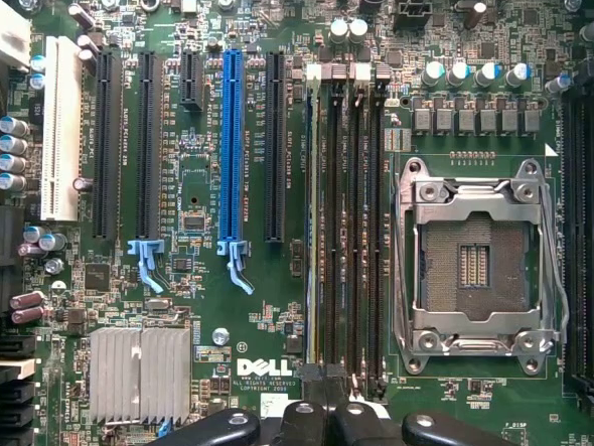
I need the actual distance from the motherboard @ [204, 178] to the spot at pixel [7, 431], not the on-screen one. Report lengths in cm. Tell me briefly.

~15.2 cm

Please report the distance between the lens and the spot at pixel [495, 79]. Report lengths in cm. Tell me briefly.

19.2 cm.

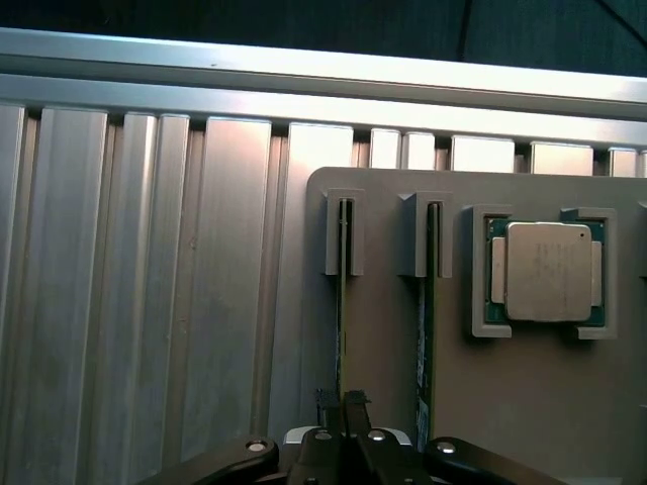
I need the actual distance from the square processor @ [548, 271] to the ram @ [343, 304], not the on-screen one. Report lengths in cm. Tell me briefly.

~9.2 cm

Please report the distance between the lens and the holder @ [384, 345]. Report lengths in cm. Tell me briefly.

18.2 cm.

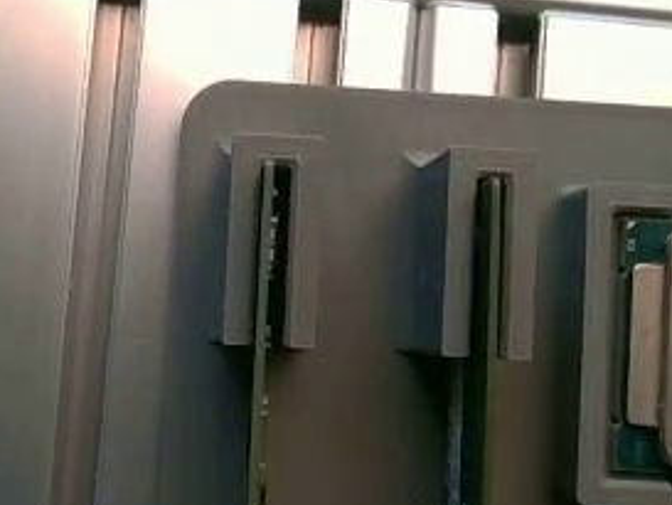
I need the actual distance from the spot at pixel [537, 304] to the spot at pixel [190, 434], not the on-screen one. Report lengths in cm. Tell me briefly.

~7.0 cm

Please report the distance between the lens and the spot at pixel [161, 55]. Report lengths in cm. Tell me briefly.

19.0 cm.

